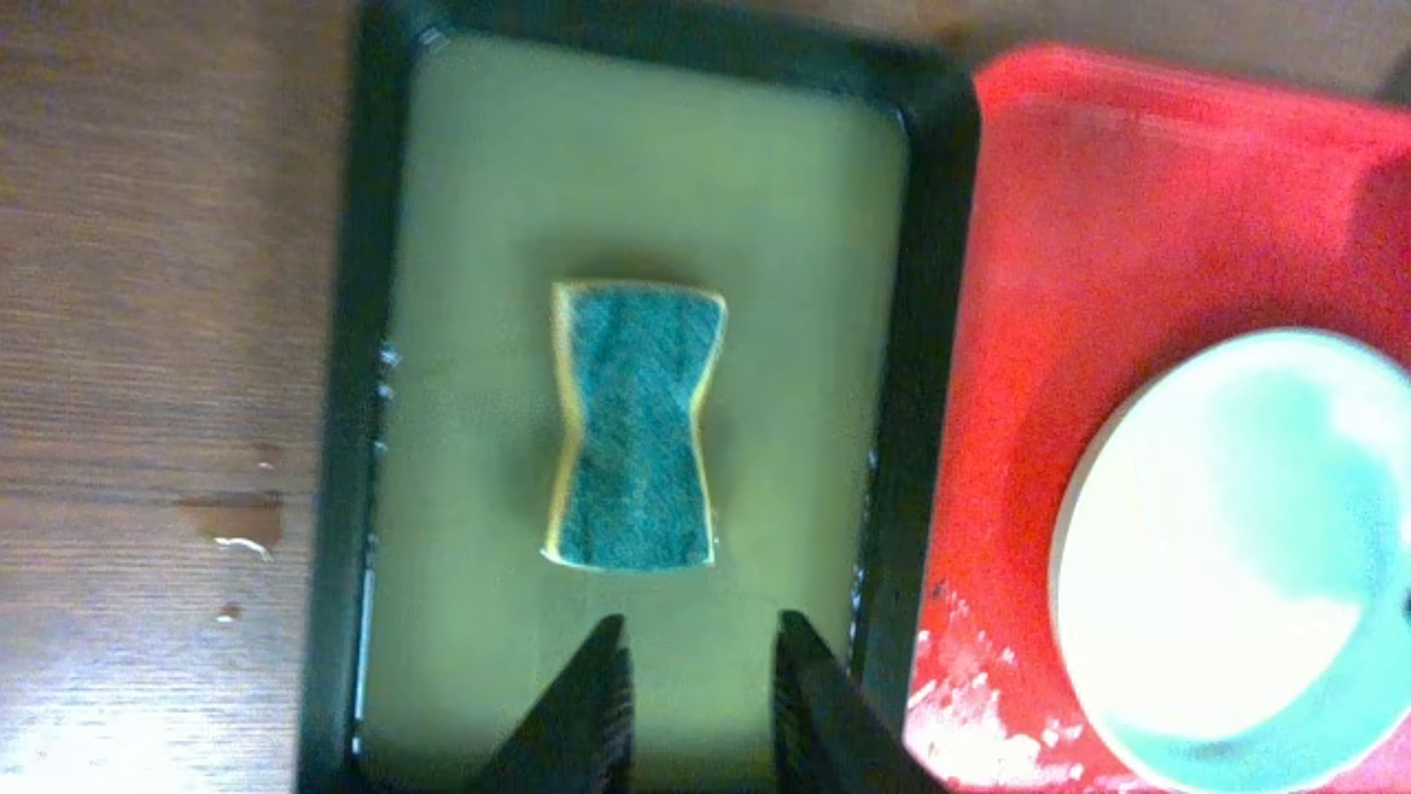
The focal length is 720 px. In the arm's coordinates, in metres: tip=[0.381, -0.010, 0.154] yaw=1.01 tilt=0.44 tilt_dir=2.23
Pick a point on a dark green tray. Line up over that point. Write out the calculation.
Dark green tray: pixel (717, 40)
Spot straight below the gripper: (635, 485)
Error right in the image ≈ 0.027 m
Error up in the image ≈ 0.145 m
Image right, in the arm's axes = (cos(yaw), sin(yaw)) = (cos(1.01), sin(1.01)) = (0.532, 0.847)
Image up, in the arm's axes = (-sin(yaw), cos(yaw)) = (-0.847, 0.532)
Move = error right × image right + error up × image up = 0.027 × (0.532, 0.847) + 0.145 × (-0.847, 0.532) = (-0.108, 0.100) m
Target = tip + move = (0.381, -0.010) + (-0.108, 0.100) = (0.273, 0.090) m
Length of the move = √((-0.108)² + 0.100²) = 0.147 m
Lined up before the move (within 0.02 m)? 0.147 ≥ 0.02, so no
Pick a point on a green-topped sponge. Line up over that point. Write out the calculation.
Green-topped sponge: pixel (640, 331)
Spot straight below the gripper: (635, 485)
Error right in the image ≈ 0.002 m
Error up in the image ≈ 0.050 m
Image right, in the arm's axes = (cos(yaw), sin(yaw)) = (cos(1.01), sin(1.01)) = (0.532, 0.847)
Image up, in the arm's axes = (-sin(yaw), cos(yaw)) = (-0.847, 0.532)
Move = error right × image right + error up × image up = 0.002 × (0.532, 0.847) + 0.050 × (-0.847, 0.532) = (-0.041, 0.028) m
Target = tip + move = (0.381, -0.010) + (-0.041, 0.028) = (0.340, 0.018) m
Length of the move = √((-0.041)² + 0.028²) = 0.050 m
Lined up before the move (within 0.02 m)? 0.050 ≥ 0.02, so no
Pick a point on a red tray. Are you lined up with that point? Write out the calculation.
Red tray: pixel (1193, 197)
Spot straight below the gripper: (635, 485)
Error right in the image ≈ 0.227 m
Error up in the image ≈ 0.109 m
Image right, in the arm's axes = (cos(yaw), sin(yaw)) = (cos(1.01), sin(1.01)) = (0.532, 0.847)
Image up, in the arm's axes = (-sin(yaw), cos(yaw)) = (-0.847, 0.532)
Move = error right × image right + error up × image up = 0.227 × (0.532, 0.847) + 0.109 × (-0.847, 0.532) = (0.028, 0.250) m
Target = tip + move = (0.381, -0.010) + (0.028, 0.250) = (0.409, 0.240) m
Length of the move = √(0.028² + 0.250²) = 0.252 m
Lined up (within 0.02 m)? 0.252 ≥ 0.02, so no
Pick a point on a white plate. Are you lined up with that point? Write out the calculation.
White plate: pixel (1231, 570)
Spot straight below the gripper: (635, 485)
Error right in the image ≈ 0.254 m
Error up in the image ≈ -0.045 m
Image right, in the arm's axes = (cos(yaw), sin(yaw)) = (cos(1.01), sin(1.01)) = (0.532, 0.847)
Image up, in the arm's axes = (-sin(yaw), cos(yaw)) = (-0.847, 0.532)
Move = error right × image right + error up × image up = 0.254 × (0.532, 0.847) + (-0.045) × (-0.847, 0.532) = (0.173, 0.191) m
Target = tip + move = (0.381, -0.010) + (0.173, 0.191) = (0.554, 0.181) m
Length of the move = √(0.173² + 0.191²) = 0.258 m
Lined up (within 0.02 m)? 0.258 ≥ 0.02, so no
